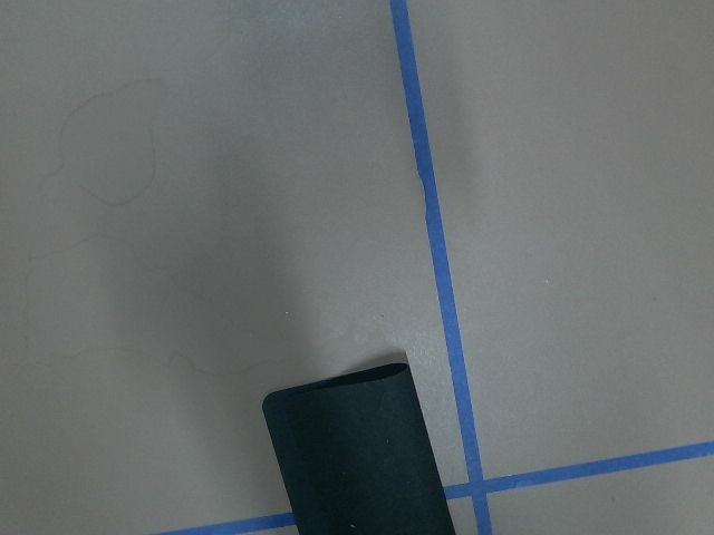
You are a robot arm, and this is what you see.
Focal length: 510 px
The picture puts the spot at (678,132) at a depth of 32.2 cm.
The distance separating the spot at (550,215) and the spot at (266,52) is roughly 20.7 cm.
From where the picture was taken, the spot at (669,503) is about 35.5 cm away.
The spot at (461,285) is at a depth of 33.7 cm.
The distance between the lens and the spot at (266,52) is 32.0 cm.
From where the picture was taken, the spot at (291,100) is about 32.4 cm away.
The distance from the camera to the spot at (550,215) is 33.1 cm.
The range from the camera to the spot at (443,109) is 32.3 cm.
